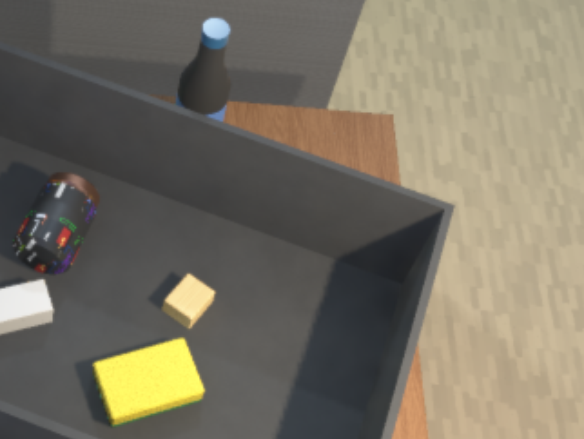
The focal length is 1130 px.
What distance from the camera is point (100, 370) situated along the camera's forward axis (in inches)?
47.47

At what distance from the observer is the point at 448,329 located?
2139 mm

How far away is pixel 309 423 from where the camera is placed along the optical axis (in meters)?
1.25

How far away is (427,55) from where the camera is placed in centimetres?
250.4

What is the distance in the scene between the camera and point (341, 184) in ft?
4.11

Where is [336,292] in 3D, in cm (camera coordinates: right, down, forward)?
(5.2, 8.7, 134.8)

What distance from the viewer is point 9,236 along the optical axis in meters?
1.30

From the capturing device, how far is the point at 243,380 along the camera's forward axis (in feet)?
4.14

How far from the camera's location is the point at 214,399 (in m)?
1.24

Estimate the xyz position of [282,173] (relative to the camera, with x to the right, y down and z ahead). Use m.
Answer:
(-0.011, -0.052, 1.268)

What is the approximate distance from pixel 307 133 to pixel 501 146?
102.1 cm

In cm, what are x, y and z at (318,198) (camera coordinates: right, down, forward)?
(2.9, -2.4, 128.5)

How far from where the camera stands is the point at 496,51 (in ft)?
8.36
